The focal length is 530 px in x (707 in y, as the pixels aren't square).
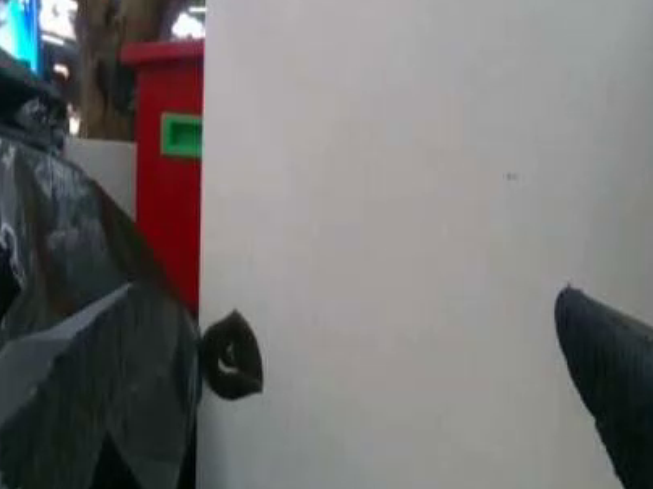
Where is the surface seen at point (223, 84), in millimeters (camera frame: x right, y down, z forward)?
(-94, -108, 485)

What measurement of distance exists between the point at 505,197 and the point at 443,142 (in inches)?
2.33

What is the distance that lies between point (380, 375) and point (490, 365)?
93mm

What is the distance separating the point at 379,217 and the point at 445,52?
0.367 feet

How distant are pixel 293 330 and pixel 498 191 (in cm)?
19.8

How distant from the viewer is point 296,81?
468 millimetres

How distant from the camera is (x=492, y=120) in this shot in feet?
1.41

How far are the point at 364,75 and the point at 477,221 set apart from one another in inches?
5.17

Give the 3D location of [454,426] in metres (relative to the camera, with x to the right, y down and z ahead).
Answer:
(0.111, 0.119, 0.451)

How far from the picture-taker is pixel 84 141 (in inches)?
28.91

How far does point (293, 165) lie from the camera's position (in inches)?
18.64

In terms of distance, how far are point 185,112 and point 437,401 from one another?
1.320 ft

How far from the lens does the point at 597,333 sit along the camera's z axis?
10.8 centimetres

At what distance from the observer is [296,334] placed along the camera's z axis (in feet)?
1.58

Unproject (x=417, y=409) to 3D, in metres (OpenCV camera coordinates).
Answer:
(0.080, 0.109, 0.458)

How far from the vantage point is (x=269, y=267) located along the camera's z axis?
1.592 feet

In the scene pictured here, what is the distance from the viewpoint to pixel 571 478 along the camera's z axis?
1.409 ft

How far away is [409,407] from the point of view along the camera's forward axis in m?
0.46
